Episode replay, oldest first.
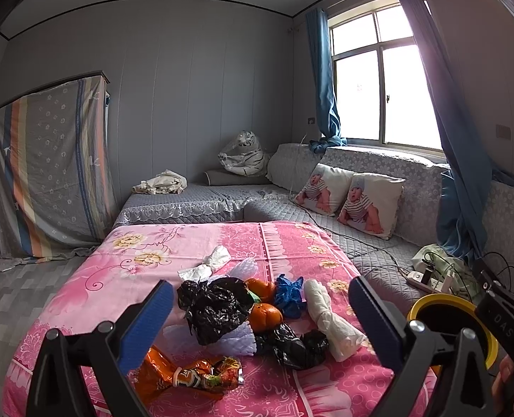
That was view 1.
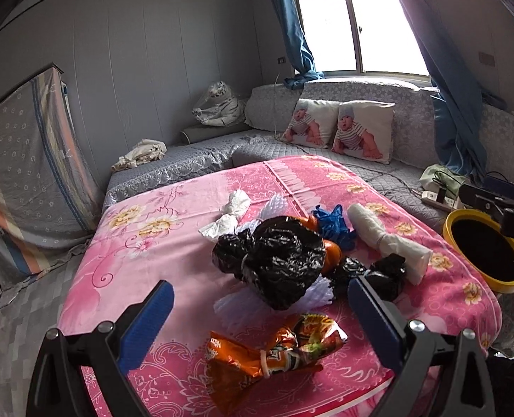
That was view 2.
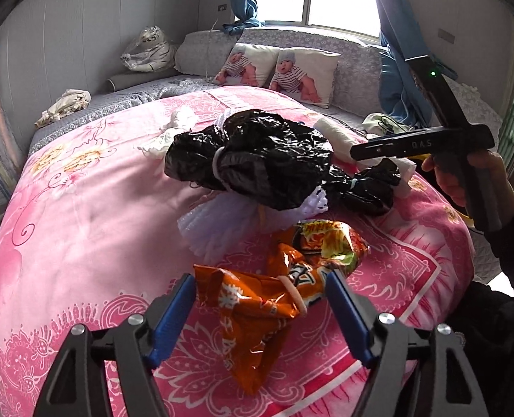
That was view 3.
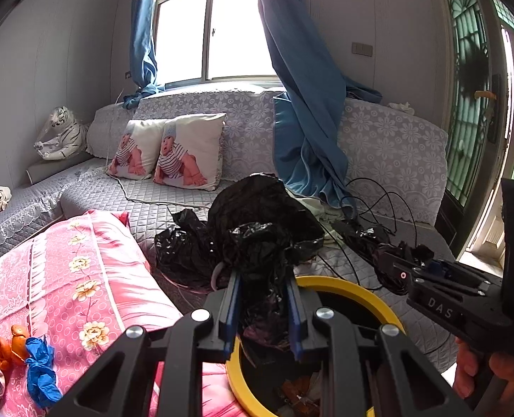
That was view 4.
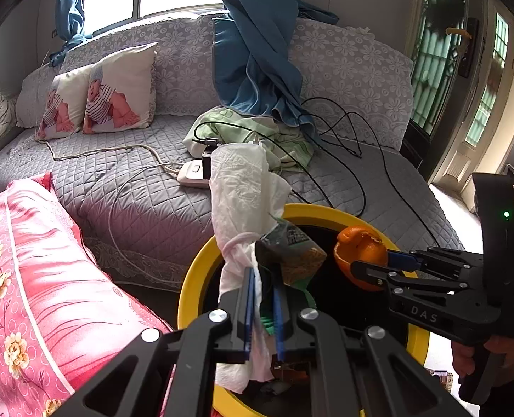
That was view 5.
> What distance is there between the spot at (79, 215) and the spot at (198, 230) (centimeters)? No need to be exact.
33
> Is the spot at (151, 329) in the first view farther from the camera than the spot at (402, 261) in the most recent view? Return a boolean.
False
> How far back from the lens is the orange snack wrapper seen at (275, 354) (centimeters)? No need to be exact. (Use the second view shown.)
15
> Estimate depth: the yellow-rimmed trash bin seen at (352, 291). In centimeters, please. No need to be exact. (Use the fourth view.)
33
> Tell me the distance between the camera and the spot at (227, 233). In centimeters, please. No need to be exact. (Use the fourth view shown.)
12
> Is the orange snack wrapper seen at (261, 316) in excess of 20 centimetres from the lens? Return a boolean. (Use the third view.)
False
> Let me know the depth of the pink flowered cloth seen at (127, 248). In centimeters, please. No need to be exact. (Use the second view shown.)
39
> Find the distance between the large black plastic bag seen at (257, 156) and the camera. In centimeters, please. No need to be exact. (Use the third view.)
13
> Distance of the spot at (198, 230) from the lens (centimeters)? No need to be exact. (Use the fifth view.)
39
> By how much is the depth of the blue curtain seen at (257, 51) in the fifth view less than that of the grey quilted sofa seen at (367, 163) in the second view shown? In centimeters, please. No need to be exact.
44
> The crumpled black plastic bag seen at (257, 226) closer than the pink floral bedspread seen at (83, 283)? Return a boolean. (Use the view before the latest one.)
True
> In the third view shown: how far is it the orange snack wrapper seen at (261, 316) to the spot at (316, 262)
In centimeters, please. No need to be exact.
7
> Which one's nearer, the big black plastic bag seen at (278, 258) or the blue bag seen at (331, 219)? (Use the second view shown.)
big black plastic bag
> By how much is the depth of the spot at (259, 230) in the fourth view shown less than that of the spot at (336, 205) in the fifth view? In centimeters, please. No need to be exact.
33
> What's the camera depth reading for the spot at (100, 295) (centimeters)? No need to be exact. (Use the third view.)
13
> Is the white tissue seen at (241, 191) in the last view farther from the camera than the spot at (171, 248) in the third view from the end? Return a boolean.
False
